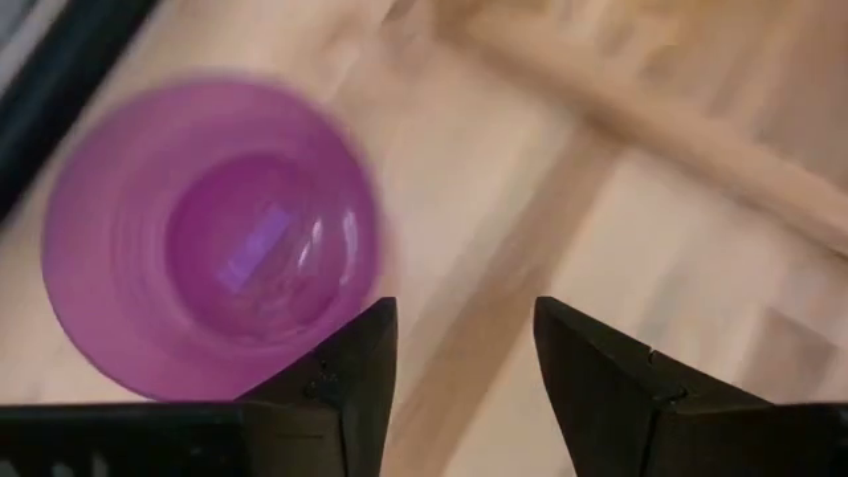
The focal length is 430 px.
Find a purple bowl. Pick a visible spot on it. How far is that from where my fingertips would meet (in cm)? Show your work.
Where the fingertips would meet: at (467, 317), depth ≈ 11.0 cm
Purple bowl: at (217, 232), depth ≈ 19.0 cm
Forward = object depth - fingertip depth = 19.0 - 11.0 = 8.0 cm
Right of the fingertips ≈ -10.4 cm
Down from the fingertips ≈ -2.3 cm
Distance = √(forward² + right² + down²) = √(8.0² + (-10.4)² + (-2.3)²) = 13.3 cm
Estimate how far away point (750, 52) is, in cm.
20.2
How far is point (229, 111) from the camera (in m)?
0.20
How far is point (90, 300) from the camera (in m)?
0.19
